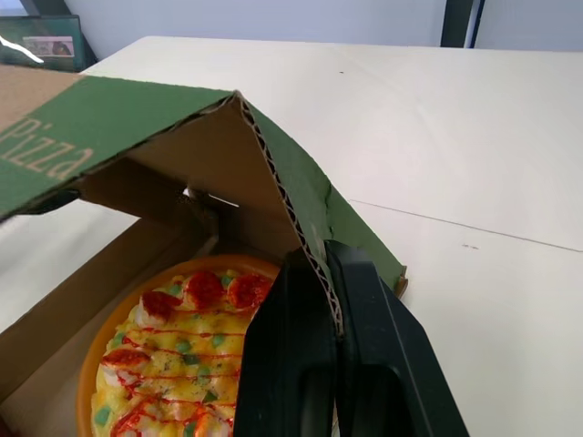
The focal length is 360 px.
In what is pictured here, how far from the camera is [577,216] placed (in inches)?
11.96

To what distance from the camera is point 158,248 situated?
1.066ft

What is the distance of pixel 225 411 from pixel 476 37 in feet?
2.825

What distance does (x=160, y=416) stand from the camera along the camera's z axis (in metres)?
0.216

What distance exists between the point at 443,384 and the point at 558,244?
11.84 inches

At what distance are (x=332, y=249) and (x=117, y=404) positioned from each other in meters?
0.219

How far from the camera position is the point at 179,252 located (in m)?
0.328

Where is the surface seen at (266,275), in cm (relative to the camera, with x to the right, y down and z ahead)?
(-2.0, 4.0, 27.4)

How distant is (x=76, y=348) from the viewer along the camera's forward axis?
0.277 m

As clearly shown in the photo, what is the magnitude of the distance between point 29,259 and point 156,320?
0.644 feet

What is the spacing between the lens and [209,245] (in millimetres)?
330

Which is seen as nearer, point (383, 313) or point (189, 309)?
point (383, 313)

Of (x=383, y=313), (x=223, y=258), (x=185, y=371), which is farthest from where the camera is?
(x=223, y=258)

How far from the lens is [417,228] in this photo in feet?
1.039

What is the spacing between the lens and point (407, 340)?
0.199ft

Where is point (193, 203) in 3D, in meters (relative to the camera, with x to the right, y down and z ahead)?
(-0.085, -0.017, 0.307)

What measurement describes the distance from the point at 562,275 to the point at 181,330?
0.289 metres

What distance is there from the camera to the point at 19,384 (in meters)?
0.262

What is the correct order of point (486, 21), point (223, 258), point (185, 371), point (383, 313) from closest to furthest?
point (383, 313) < point (185, 371) < point (223, 258) < point (486, 21)

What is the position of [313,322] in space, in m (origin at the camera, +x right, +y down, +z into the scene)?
(0.004, 0.017, 0.062)

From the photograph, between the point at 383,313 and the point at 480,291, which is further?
the point at 480,291

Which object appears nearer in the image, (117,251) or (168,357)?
(168,357)

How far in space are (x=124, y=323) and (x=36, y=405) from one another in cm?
7.5
